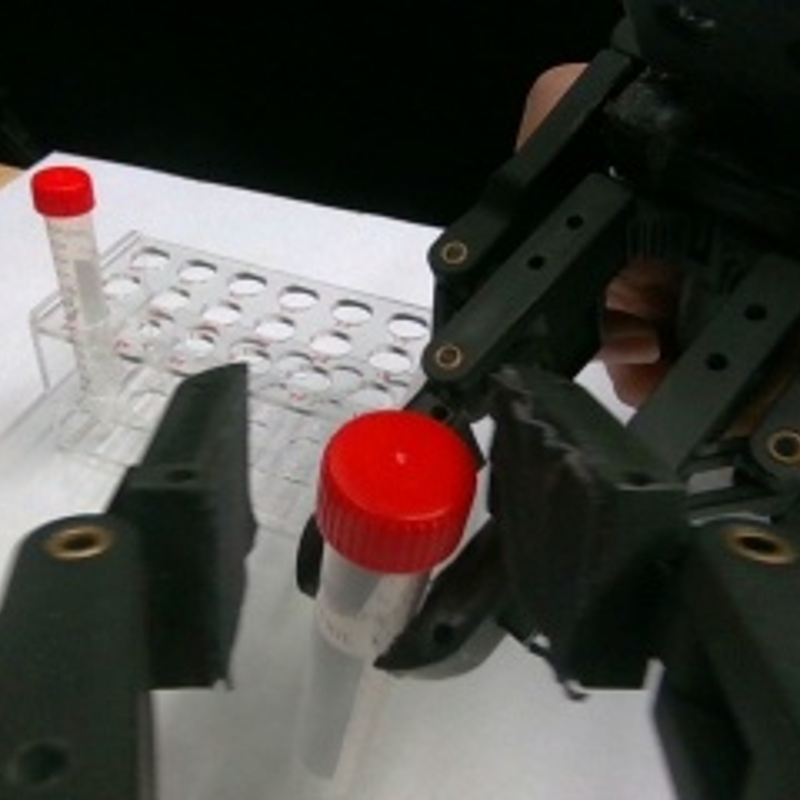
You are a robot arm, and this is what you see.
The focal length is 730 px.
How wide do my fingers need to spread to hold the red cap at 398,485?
19 millimeters

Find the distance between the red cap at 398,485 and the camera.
93 millimeters

